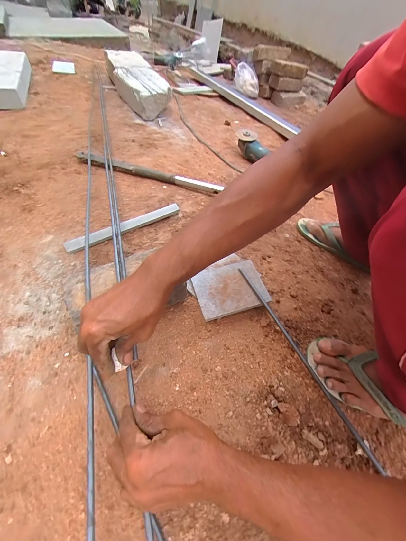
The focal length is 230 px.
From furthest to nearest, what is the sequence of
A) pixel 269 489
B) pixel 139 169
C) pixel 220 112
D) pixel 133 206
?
pixel 220 112 → pixel 139 169 → pixel 133 206 → pixel 269 489

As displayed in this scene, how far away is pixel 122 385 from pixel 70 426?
8.6cm

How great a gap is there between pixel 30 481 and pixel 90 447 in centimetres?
11.6

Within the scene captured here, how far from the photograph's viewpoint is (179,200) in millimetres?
675

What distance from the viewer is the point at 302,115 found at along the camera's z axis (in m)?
1.320

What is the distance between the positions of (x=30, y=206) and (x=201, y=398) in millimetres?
645

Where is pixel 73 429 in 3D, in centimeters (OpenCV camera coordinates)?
(-19.2, 23.7, 33.6)

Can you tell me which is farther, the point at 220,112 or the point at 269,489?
the point at 220,112

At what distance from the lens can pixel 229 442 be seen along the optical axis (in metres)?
0.344

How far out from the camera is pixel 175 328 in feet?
1.527

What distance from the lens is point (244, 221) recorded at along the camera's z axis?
0.908 ft

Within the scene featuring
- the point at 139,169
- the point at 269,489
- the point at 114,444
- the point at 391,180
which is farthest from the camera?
the point at 139,169

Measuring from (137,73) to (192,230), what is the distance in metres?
1.265

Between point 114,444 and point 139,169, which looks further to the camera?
point 139,169

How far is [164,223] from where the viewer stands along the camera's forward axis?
2.056ft

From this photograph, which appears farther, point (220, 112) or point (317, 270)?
point (220, 112)

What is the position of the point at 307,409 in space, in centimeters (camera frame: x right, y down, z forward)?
(18.1, 24.2, 39.2)

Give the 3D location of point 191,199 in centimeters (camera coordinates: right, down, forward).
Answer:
(-3.4, -21.6, 69.0)

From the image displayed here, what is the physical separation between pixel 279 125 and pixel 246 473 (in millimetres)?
1440

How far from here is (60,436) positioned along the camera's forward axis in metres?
0.329

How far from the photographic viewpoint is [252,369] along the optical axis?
426mm

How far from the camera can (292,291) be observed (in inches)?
20.40

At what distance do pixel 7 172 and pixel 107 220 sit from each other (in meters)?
0.372
